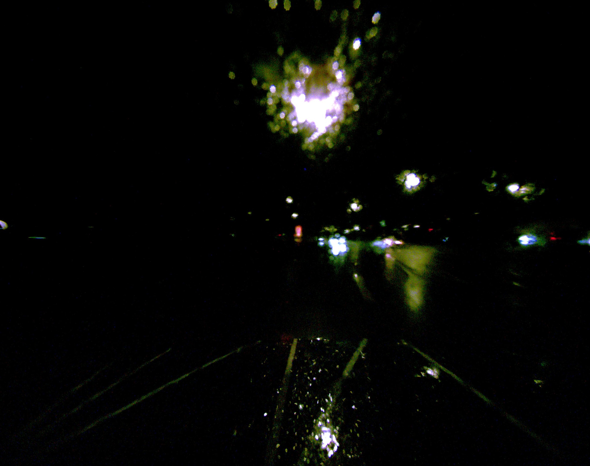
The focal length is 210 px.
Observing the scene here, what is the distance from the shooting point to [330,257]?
14.7 m

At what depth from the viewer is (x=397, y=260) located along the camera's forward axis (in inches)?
500

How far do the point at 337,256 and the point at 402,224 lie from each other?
25.4 meters

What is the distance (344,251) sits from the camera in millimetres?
20971

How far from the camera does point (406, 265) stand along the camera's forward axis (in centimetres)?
1089

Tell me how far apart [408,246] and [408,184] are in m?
13.5

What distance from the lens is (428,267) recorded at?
9.81 m

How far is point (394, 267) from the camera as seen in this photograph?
1009 cm

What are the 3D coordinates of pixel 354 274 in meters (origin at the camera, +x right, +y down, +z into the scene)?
(2.39, 1.60, 8.47)

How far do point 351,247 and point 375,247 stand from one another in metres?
2.81

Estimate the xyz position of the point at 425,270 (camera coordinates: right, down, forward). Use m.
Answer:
(5.82, 1.56, 9.32)

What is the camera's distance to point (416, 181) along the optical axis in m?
33.5

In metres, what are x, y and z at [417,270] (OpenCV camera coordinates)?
(5.39, 1.55, 9.20)

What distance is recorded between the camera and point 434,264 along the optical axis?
11.1 metres

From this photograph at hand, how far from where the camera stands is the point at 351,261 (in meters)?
12.6
